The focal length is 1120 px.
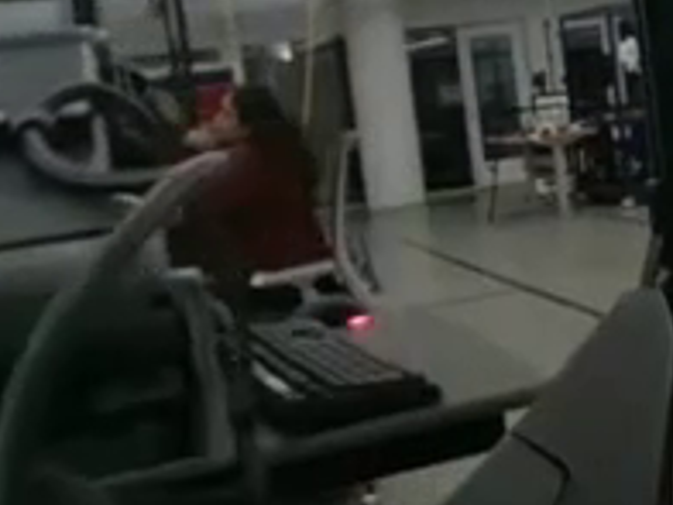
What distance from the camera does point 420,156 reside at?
5.127 m

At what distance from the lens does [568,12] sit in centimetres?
497.5

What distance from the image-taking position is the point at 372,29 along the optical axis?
16.731ft

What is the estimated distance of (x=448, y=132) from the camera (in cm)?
510.5

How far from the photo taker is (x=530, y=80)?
5033mm

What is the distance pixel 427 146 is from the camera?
5120mm
